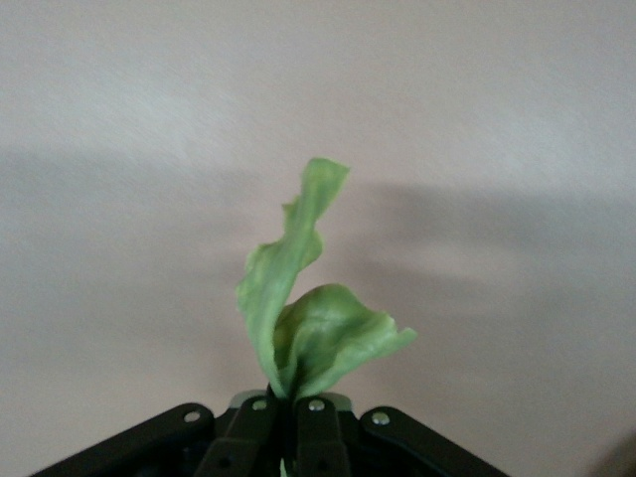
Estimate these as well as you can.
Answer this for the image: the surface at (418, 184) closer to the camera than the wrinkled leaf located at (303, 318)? no
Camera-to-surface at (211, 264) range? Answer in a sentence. The camera sees the surface at (211, 264) at a depth of 239 mm.
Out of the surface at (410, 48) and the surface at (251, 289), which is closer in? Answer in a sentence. Between the surface at (410, 48) and the surface at (251, 289), the one more in the foreground is the surface at (251, 289).
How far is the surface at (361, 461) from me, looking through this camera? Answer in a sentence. The photo places the surface at (361, 461) at a depth of 108 mm.
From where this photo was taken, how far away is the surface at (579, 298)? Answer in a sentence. The z-distance from the camera to the surface at (579, 298) is 238 mm.
